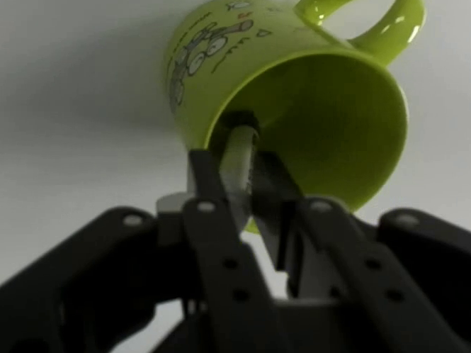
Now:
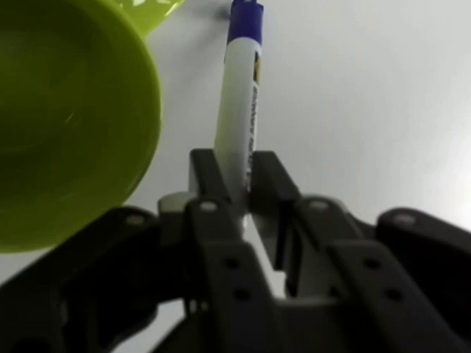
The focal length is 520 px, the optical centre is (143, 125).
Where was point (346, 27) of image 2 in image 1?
out of view
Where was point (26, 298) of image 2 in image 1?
on the gripper
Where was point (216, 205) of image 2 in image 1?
on the gripper
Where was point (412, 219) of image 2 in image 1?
on the gripper
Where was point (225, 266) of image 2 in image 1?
on the gripper
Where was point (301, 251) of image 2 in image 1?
on the gripper
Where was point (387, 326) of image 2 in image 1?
on the gripper
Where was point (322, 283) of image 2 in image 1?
on the gripper
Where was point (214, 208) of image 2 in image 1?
on the gripper
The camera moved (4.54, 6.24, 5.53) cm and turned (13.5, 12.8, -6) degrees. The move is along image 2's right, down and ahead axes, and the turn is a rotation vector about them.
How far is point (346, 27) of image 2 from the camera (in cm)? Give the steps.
Match in image 1: out of view, so can't triangulate
Depth: about 27.8 cm
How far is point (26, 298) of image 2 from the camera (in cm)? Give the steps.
Match in image 1: it moves with the camera, so can't triangulate
Depth: about 9.5 cm
